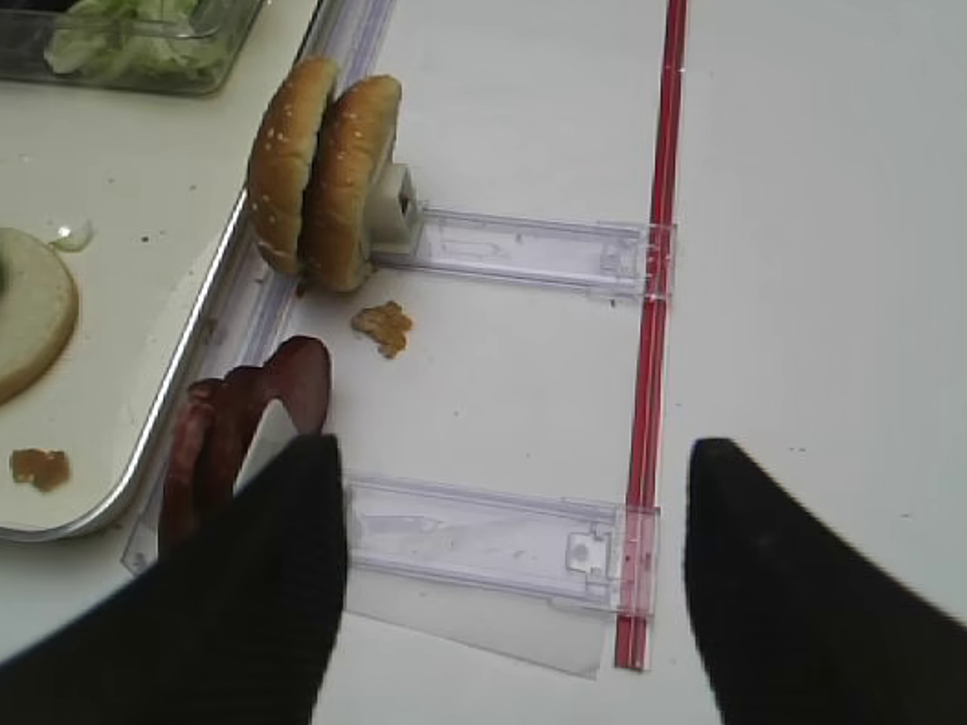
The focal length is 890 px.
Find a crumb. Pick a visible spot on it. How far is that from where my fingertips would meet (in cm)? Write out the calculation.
Where the fingertips would meet: pixel (515, 506), depth ≈ 11.9 cm
Crumb: pixel (382, 327), depth ≈ 38.2 cm
Ahead = object depth − fingertip depth = 38.2 − 11.9 = 26.3 cm
Right of the fingertips ≈ -5.7 cm
Down from the fingertips ≈ -0.3 cm
Total distance = √(ahead² + right² + down²) = √(26.3² + (-5.7)² + (-0.3)²) = 26.9 cm
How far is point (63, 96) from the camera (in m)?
0.462
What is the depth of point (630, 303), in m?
0.388
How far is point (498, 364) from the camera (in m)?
0.372
